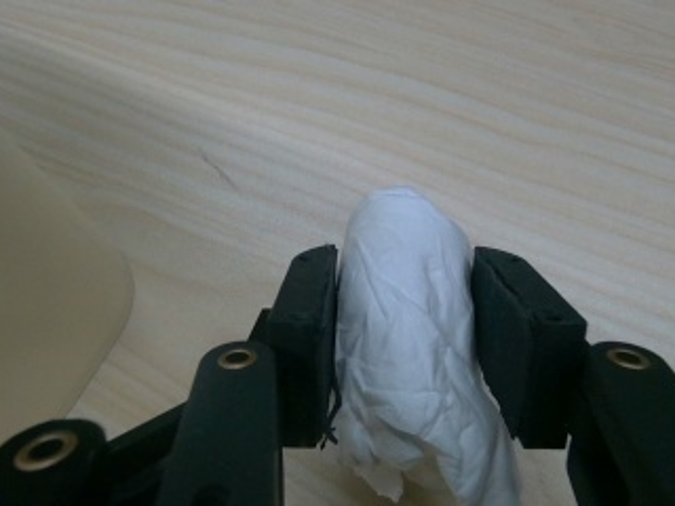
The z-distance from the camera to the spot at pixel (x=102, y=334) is 0.134 metres.
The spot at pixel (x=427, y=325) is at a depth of 0.087 metres.
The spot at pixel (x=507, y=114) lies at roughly 0.172 metres from the camera.
